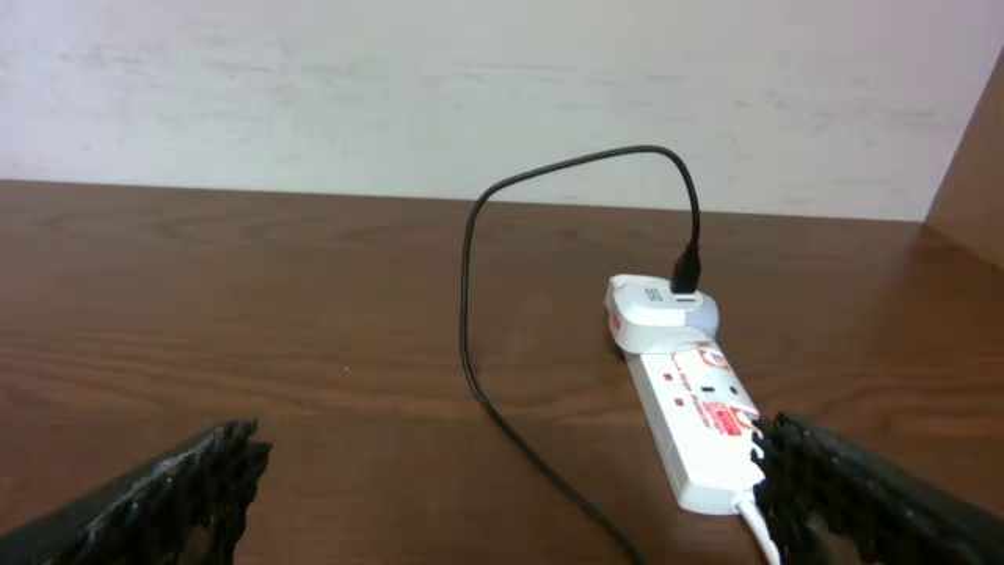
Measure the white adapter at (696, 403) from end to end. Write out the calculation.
Actual size ≈ 15.7 cm
Endpoints: (647, 277), (738, 511)
Size in pixels = sqrt((738 - 647)^2 + (511 - 277)^2) = 251 px
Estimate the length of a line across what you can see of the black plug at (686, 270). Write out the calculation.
Actual size ≈ 3.7 cm
Endpoints: (681, 294), (694, 242)
Size in pixels = sqrt((694 - 681)^2 + (294 - 242)^2) = 54 px
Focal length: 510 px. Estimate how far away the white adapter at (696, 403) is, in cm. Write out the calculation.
Distance from the camera = focal length * actual size / size in pixels = 510 * 15.7 / 251 = 31.9 cm
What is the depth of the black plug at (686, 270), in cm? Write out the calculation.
Distance from the camera = focal length * actual size / size in pixels = 510 * 3.7 / 54 = 34.9 cm
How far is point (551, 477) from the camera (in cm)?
28.6
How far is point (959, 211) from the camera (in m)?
0.597
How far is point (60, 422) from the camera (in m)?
0.304
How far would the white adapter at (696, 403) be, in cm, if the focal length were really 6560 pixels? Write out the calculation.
Distance from the camera = focal length * actual size / size in pixels = 6560 * 15.7 / 251 = 410.3 cm
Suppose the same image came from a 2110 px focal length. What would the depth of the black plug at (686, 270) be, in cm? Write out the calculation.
Distance from the camera = focal length * actual size / size in pixels = 2110 * 3.7 / 54 = 144.6 cm
